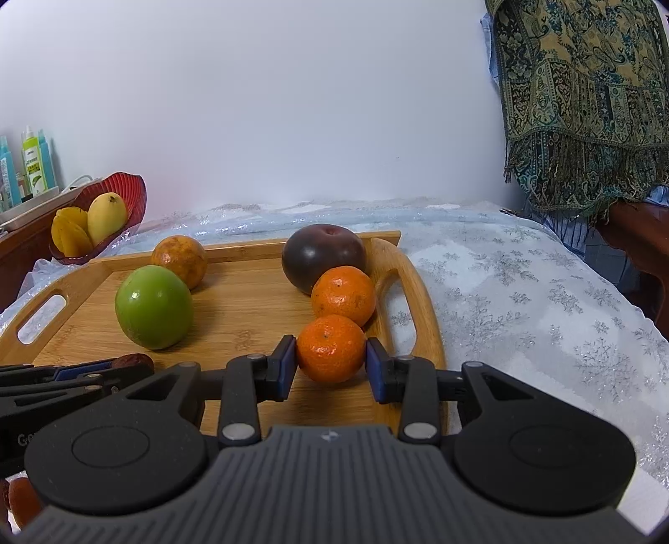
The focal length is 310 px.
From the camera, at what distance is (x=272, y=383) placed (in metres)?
0.095

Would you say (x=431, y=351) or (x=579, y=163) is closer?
(x=431, y=351)

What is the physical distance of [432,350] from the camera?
0.456ft

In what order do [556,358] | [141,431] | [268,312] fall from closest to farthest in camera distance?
1. [141,431]
2. [556,358]
3. [268,312]

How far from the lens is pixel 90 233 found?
15.06 inches

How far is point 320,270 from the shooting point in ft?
0.721

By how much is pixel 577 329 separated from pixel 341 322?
0.195 m

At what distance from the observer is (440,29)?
451 mm

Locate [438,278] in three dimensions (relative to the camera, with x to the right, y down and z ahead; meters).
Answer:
(0.095, 0.010, 0.265)

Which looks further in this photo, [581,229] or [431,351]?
[581,229]

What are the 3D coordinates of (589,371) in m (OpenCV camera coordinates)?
(0.175, 0.071, 0.148)

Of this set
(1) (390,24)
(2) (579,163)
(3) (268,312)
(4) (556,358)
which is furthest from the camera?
(1) (390,24)

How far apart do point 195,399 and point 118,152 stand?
76.6 centimetres

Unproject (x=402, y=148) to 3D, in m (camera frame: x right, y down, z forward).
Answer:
(0.141, -0.234, 0.575)

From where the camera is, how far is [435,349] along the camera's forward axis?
13.8 cm

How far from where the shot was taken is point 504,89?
465mm

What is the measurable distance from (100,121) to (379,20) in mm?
677

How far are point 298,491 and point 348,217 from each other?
39.9cm

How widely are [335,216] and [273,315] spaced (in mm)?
236

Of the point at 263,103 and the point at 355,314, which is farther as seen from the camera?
the point at 263,103

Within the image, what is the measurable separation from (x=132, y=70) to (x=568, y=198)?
947mm

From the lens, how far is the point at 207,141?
1.910 feet

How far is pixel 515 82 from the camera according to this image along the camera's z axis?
44.7cm
